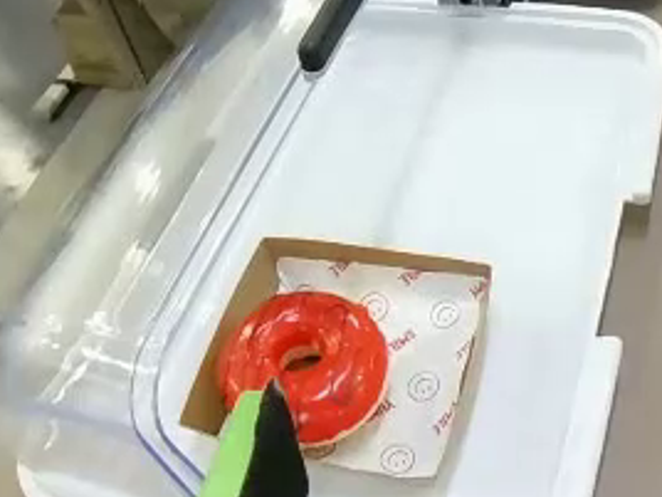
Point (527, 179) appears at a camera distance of 22 inches.
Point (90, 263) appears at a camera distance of 14 inches.
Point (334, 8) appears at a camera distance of 15 inches.
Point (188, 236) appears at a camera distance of 14 inches.
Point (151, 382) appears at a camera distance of 13 inches.
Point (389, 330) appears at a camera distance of 20 inches.
